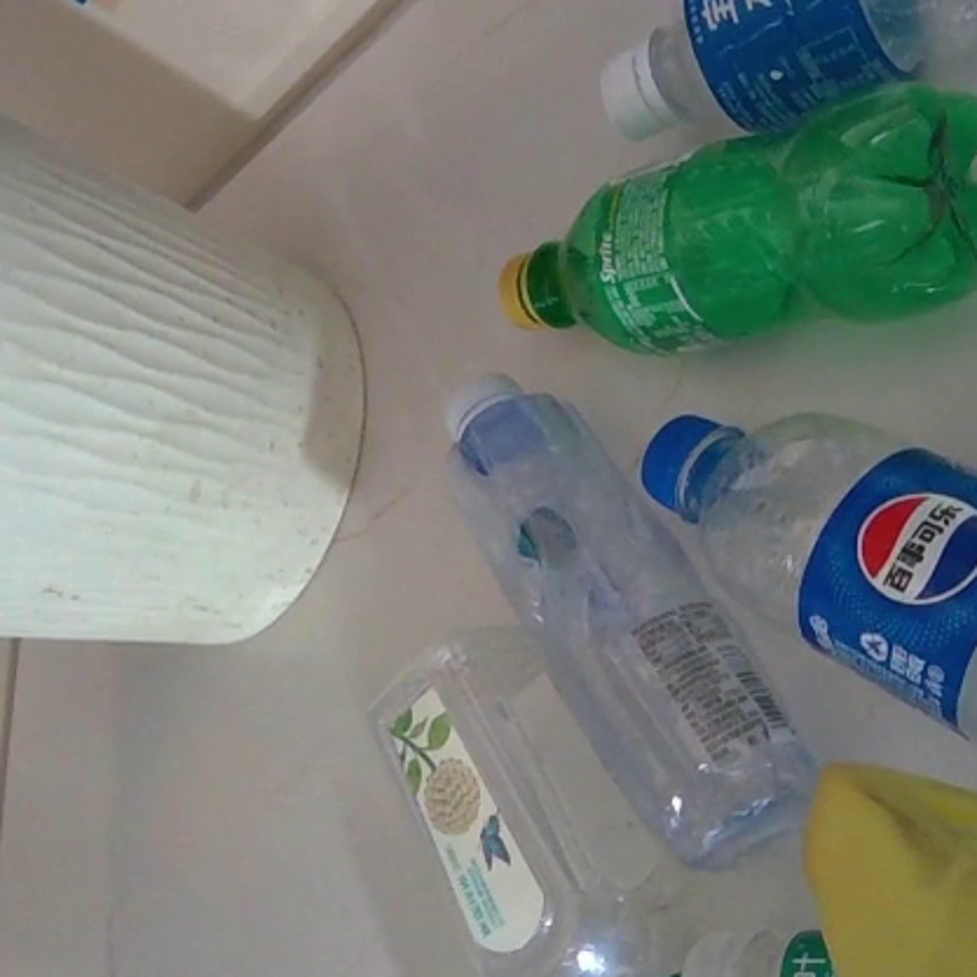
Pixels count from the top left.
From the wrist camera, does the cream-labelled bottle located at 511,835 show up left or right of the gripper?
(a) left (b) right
(b) right
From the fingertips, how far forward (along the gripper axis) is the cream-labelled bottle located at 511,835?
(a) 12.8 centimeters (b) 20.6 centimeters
(a) 12.8 centimeters
